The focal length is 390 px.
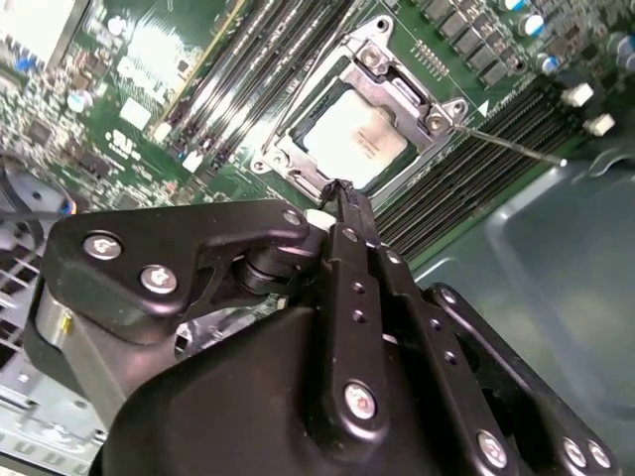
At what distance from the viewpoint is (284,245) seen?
11.1 centimetres

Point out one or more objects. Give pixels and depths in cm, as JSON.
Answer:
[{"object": "thin lever rod", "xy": [511, 146], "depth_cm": 20.9}, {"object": "cpu", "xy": [362, 139], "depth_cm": 20.3}]

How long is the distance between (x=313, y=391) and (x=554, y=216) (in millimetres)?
184

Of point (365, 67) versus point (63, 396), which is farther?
point (63, 396)

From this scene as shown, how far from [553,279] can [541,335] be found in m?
0.03

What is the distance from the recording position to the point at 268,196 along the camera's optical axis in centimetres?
23.3

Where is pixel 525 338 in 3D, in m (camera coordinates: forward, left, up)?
(0.170, -0.091, -0.045)

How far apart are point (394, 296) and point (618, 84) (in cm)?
17.8

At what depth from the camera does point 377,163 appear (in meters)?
0.21

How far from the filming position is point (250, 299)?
0.11 meters

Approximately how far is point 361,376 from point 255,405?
0.02 metres

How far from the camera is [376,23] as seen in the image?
180mm

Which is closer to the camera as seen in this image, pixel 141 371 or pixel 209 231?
pixel 141 371

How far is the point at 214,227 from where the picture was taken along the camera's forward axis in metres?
0.10

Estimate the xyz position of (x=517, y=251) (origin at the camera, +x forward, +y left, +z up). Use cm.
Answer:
(20.5, -10.5, -0.9)

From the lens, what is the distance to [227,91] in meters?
0.20

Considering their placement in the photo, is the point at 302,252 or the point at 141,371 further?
the point at 302,252

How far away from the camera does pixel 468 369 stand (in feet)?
0.28
